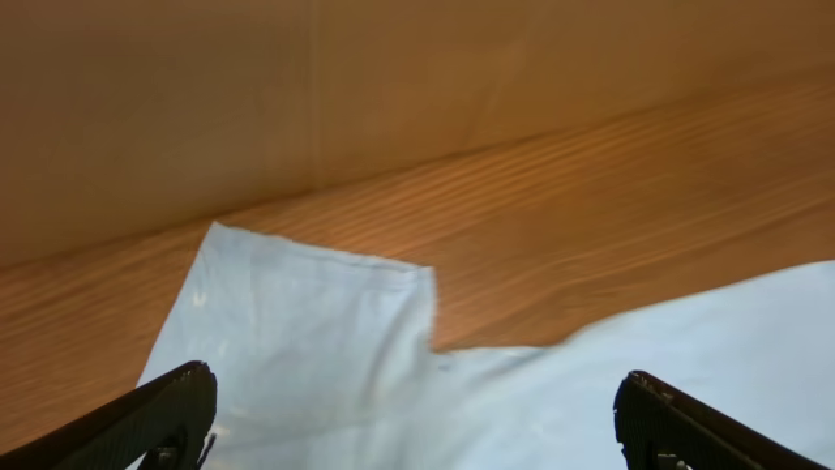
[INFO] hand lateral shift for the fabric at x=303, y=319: 9 centimetres to the left
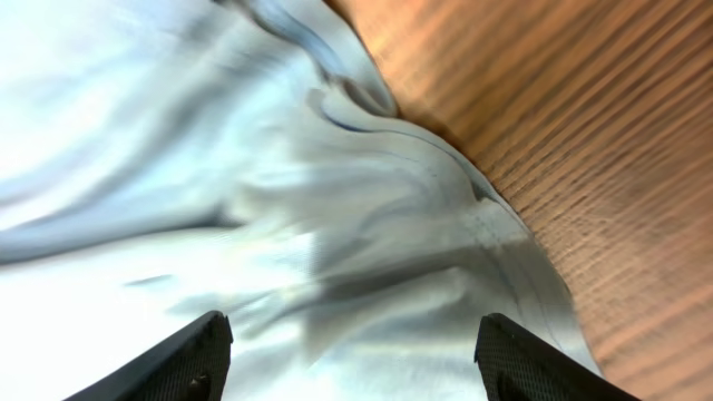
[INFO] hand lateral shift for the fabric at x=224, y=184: 5 centimetres to the left
